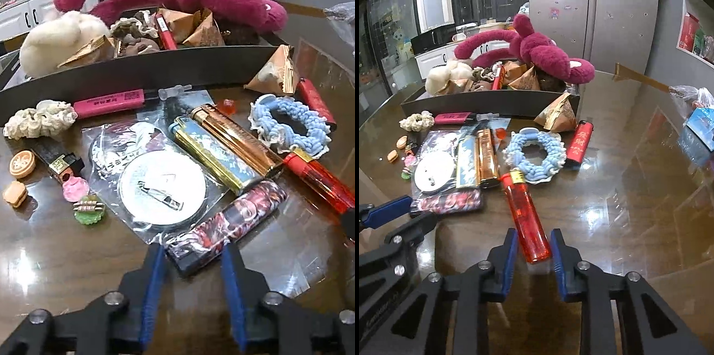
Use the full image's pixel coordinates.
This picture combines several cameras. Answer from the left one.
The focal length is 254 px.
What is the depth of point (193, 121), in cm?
18.4
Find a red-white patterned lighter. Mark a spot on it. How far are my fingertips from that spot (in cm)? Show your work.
Where the fingertips would meet: at (193, 250), depth ≈ 13.1 cm
Red-white patterned lighter: at (229, 220), depth ≈ 13.5 cm
Forward = object depth − fingertip depth = 13.5 − 13.1 = 0.4 cm
Right of the fingertips ≈ 1.9 cm
Down from the fingertips ≈ -1.6 cm
Straight-line distance = √(forward² + right² + down²) = √(0.4² + 1.9² + (-1.6)²) = 2.5 cm
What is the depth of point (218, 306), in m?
0.12
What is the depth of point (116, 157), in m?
0.16
